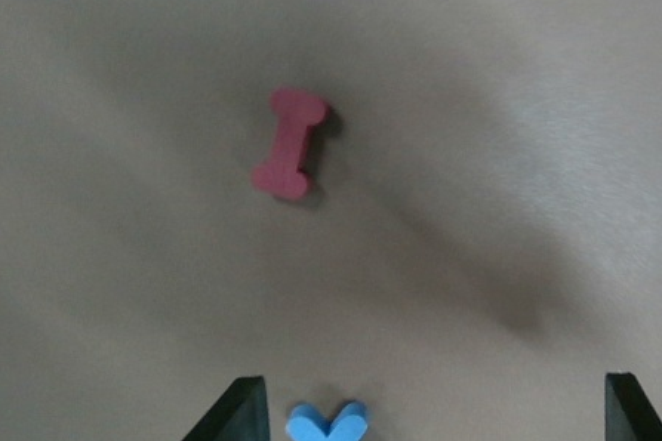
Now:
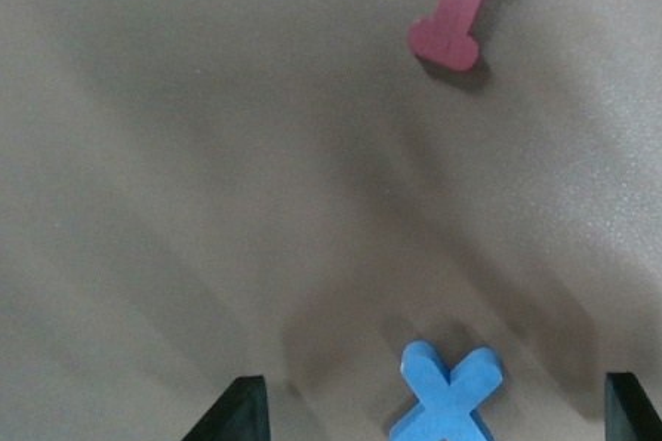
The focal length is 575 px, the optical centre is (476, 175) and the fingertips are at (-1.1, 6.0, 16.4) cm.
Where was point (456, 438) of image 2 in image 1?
out of view
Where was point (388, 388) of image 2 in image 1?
out of view
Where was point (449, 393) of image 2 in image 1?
out of view
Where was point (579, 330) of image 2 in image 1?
[435, 377]
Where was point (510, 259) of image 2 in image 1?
[364, 329]
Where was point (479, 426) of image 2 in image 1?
out of view
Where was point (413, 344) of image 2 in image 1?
[297, 407]
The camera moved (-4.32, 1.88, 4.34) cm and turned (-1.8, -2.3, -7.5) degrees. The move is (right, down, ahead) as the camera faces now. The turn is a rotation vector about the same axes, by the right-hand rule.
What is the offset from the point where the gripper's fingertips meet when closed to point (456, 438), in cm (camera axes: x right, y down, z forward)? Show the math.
Match in image 1: out of view, so can't triangulate
Depth by eye ~ 14.4 cm
Right of the camera = (x - centre x) * depth / focal length = (456 - 476) * 14.4 / 575 = -0.5 cm
Down from the camera = (y - centre y) * depth / focal length = (438 - 175) * 14.4 / 575 = 6.6 cm
Offset = (right, down, depth) - fingertips = (-0.5, 6.6, 14.4) - (-1.1, 6.0, 16.4) = (0.6, 0.6, -2.0) cm
Between the fingers? yes
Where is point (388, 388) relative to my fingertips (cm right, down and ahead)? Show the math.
Match in image 1: out of view, so can't triangulate
Depth by eye ~ 15.1 cm
Right of the camera = (x - centre x) * depth / focal length = (388 - 476) * 15.1 / 575 = -2.3 cm
Down from the camera = (y - centre y) * depth / focal length = (388 - 175) * 15.1 / 575 = 5.6 cm
Offset = (right, down, depth) - fingertips = (-2.3, 5.6, 15.1) - (-1.1, 6.0, 16.4) = (-1.2, -0.4, -1.3) cm
Between the fingers? yes
